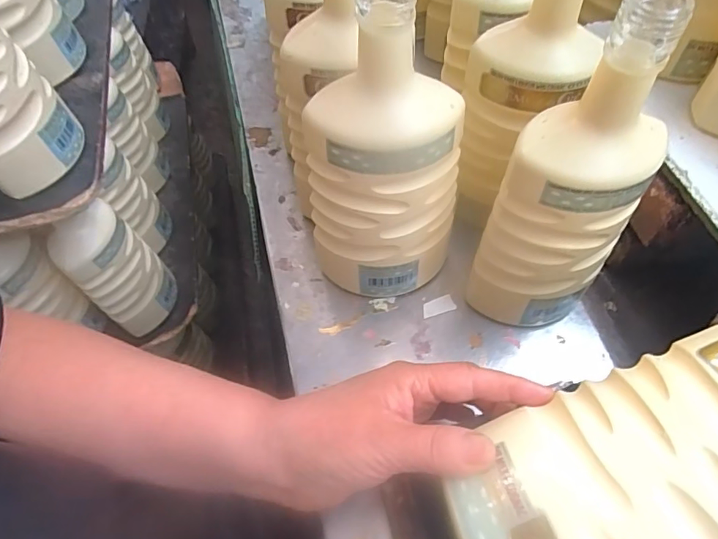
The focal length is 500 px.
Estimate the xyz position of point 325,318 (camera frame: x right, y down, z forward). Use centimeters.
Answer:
(-2.6, 3.9, 40.9)

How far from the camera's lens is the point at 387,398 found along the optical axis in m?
0.266

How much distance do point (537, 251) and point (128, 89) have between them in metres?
0.655

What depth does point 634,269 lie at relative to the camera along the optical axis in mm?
402

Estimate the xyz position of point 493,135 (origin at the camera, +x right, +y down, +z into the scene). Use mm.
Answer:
(103, -102, 362)

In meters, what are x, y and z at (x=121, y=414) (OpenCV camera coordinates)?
(-0.130, 0.079, 0.292)

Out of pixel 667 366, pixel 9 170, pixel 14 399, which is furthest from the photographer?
pixel 9 170

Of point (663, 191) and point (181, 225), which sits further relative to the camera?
point (181, 225)

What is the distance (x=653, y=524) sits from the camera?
199mm

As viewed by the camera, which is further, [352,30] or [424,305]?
[424,305]

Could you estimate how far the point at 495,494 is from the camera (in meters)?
0.228

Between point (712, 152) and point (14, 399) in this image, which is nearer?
point (14, 399)

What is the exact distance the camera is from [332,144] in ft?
0.950

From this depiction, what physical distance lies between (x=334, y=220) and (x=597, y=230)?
17.3cm

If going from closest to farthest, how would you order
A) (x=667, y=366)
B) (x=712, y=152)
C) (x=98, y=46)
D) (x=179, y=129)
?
(x=667, y=366), (x=712, y=152), (x=98, y=46), (x=179, y=129)

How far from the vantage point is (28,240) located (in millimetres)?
574

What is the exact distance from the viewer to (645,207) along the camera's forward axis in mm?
348

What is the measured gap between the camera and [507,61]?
1.024 feet

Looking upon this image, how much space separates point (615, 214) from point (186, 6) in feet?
5.262

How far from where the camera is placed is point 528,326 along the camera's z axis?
1.292 feet

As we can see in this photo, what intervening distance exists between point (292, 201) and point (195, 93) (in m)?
1.065

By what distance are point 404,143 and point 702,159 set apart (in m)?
0.221

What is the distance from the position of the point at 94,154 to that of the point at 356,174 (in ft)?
1.024
